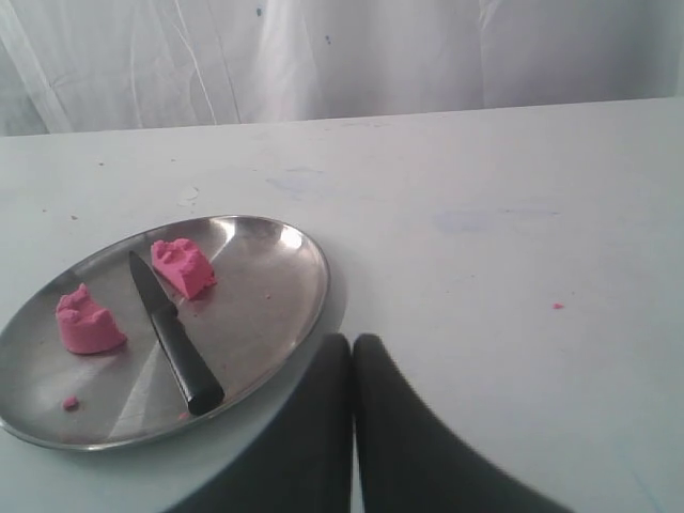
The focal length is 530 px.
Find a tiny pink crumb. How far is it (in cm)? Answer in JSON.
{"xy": [70, 403], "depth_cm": 34.7}
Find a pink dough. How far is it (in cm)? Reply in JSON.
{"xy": [89, 330], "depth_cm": 37.7}
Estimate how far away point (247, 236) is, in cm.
49.3
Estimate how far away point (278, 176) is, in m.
0.623
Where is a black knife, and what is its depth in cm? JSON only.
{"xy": [200, 387], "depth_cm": 31.0}
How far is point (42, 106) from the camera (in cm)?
97.5
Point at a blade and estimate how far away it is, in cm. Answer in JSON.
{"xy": [155, 299], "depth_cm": 40.7}
